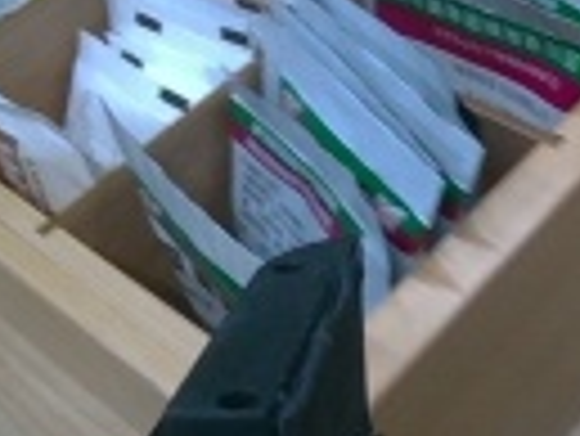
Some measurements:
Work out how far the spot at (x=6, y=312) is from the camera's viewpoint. 0.289 metres
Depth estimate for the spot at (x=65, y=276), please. 0.191 metres
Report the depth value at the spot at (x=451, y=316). 0.160 metres
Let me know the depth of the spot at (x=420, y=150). 0.168 metres
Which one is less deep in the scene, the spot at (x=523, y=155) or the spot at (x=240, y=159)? the spot at (x=523, y=155)
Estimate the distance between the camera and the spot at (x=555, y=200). 0.169 metres
